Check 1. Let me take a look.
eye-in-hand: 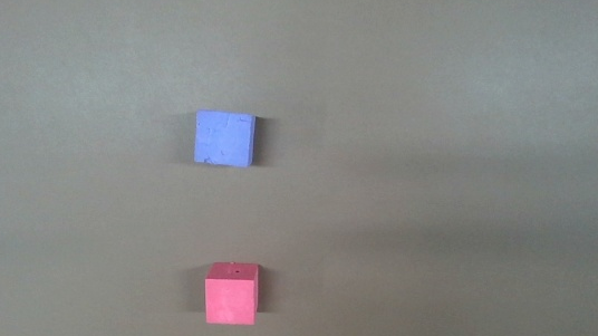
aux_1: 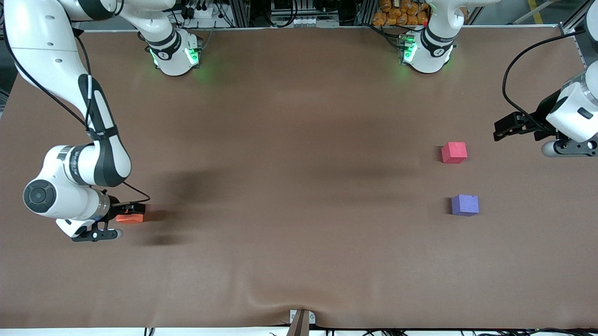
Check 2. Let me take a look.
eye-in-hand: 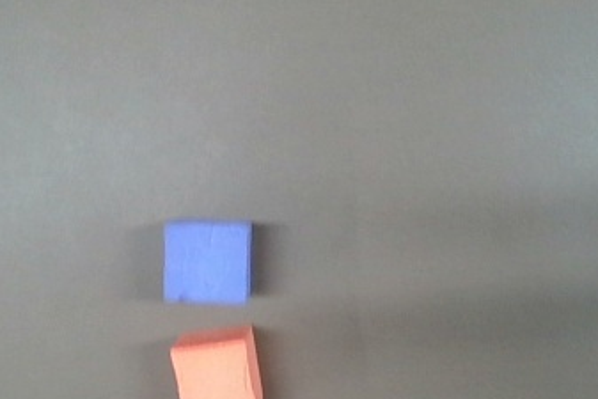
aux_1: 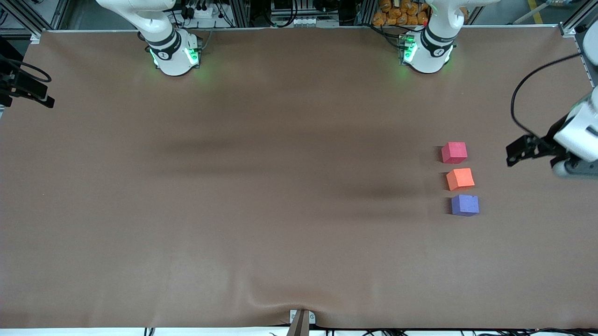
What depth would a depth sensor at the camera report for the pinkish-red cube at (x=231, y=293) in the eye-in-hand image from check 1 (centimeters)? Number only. 52.7
